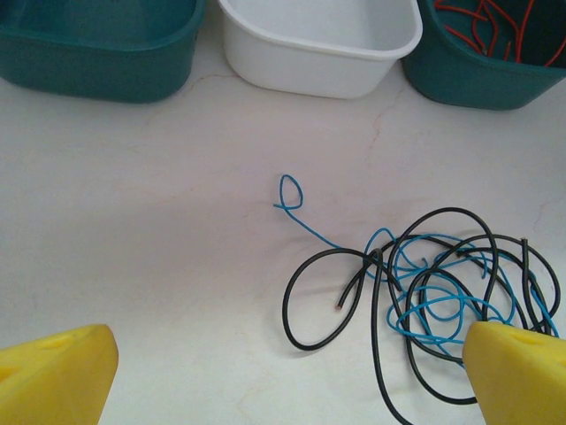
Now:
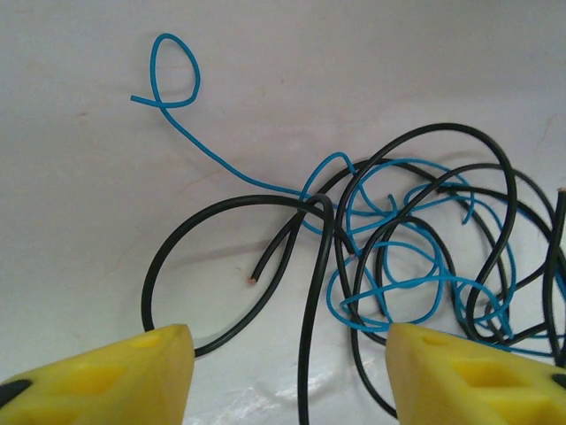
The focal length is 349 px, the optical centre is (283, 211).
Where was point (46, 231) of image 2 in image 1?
[229, 274]
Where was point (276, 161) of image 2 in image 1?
[347, 237]
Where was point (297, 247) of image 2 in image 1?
[365, 289]
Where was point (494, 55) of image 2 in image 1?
[486, 167]
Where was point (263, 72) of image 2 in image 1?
[336, 189]
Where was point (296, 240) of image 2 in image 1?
[363, 284]
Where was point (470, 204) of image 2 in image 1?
[484, 262]
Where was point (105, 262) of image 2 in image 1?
[257, 292]
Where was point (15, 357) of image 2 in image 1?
[214, 341]
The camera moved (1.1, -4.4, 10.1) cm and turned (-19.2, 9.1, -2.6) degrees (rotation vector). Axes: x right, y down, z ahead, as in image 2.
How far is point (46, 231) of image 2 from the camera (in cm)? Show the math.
Same point in image 1: (229, 274)
Lens distortion: small
Without the rotation = (229, 274) rotated by (19.2, -9.1, 2.6) degrees = (170, 152)
Disparity in x = 170 − 46 = 124 px
Pixels from centre = 170 − 283 = -113 px
Depth = (focal length × move right − pixels from centre × move ahead) ÷ disparity = (349 × 1.1 − (-113) × 10.1) ÷ 124 = (383.9 − (-1141.3)) ÷ 124 = 1525.2 ÷ 124 = 12.3 cm
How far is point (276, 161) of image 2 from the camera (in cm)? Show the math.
Same point in image 1: (347, 237)
Lens distortion: small
Without the rotation = (347, 237) rotated by (19.2, -9.1, 2.6) degrees = (293, 120)
Disparity in y = 120 − 161 = -41 px
Pixels from centre = 120 − 211 = -91 px
Depth = (focal length × move down − pixels from centre × move ahead) ÷ disparity = (349 × (-4.4) − (-91) × 10.1) ÷ (-41) = (-1535.6 − (-919.1)) ÷ (-41) = -616.5 ÷ (-41) = 15.0 cm
